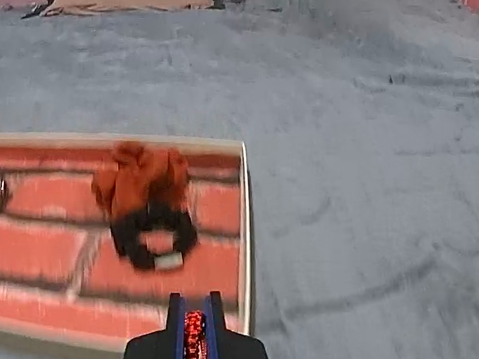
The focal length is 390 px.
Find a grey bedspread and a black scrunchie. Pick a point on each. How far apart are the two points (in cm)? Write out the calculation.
Grey bedspread: pixel (474, 233), depth ≈ 28.3 cm
Black scrunchie: pixel (156, 216), depth ≈ 31.8 cm
Difference in the image plane ≈ 28.5 cm
Depth difference = 31.8 - 28.3 = 3.5 cm
Total distance = sqrt(difference in the image plane^2 + depth difference^2) = sqrt(28.5^2 + 3.5^2) = 28.7 cm
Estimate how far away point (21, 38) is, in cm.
97.7
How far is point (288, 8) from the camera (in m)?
1.264
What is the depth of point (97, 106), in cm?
54.1
